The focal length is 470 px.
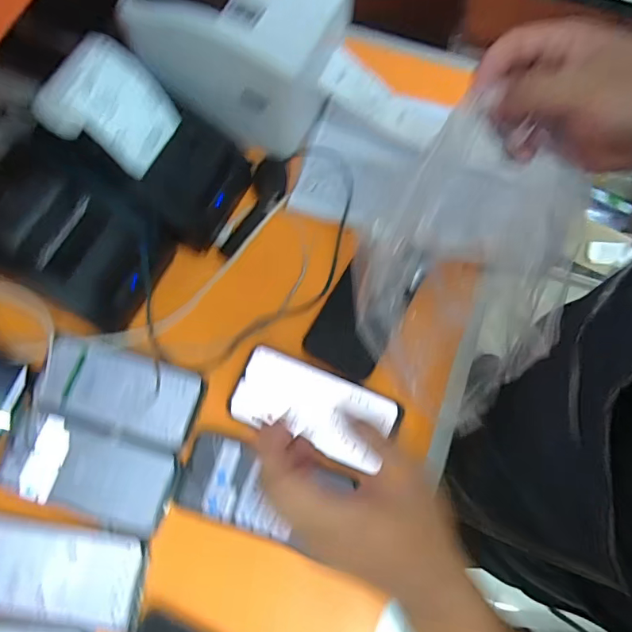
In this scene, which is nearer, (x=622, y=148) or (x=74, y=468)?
(x=622, y=148)

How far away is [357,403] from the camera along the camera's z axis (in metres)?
0.48

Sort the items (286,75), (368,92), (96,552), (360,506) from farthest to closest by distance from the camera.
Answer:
(368,92)
(286,75)
(96,552)
(360,506)

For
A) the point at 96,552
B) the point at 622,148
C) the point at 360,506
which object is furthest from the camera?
the point at 96,552

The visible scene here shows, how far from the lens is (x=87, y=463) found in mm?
440

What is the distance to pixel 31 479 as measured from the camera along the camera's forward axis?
43.1 centimetres

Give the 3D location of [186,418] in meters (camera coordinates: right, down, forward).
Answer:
(-0.132, 0.104, 0.466)

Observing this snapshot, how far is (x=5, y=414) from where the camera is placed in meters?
0.45

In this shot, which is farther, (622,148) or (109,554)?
(109,554)

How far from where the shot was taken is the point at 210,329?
51.4 centimetres

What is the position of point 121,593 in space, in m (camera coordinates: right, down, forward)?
(-0.175, 0.251, 0.402)

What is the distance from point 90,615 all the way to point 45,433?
17.3cm

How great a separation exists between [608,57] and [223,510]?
450 mm

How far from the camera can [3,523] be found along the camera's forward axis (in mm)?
416

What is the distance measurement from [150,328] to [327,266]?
0.21 meters

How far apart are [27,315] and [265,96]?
346mm

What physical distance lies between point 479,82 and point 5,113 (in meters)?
0.54

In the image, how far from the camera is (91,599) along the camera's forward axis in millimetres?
401

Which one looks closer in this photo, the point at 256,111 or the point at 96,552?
the point at 96,552

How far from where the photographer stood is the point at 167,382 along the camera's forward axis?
47.4cm

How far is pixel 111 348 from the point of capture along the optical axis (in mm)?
483

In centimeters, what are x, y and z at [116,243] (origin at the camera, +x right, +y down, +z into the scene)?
(-20.5, -7.4, 47.4)

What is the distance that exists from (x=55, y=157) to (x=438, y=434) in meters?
0.46
